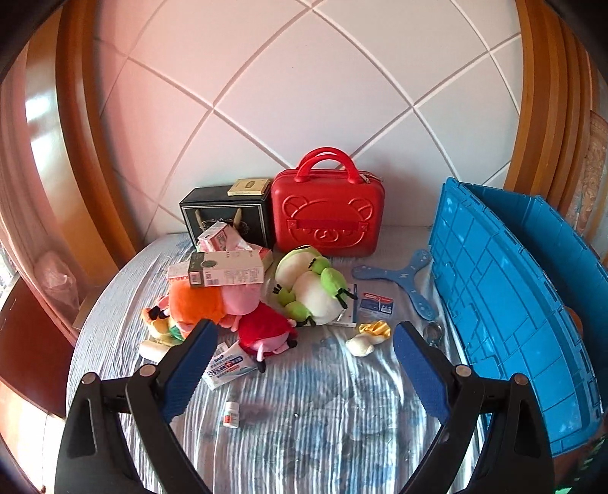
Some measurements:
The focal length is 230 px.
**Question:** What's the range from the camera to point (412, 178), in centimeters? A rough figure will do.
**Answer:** It's 63 cm away.

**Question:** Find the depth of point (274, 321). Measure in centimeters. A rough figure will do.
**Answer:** That's 40 cm.

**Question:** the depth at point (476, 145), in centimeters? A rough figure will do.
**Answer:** Maybe 54 cm.

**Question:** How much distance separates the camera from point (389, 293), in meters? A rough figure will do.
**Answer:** Estimated at 0.54 m.

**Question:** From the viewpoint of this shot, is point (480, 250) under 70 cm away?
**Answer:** Yep.

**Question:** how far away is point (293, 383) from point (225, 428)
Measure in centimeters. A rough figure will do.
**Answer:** My estimate is 15 cm.

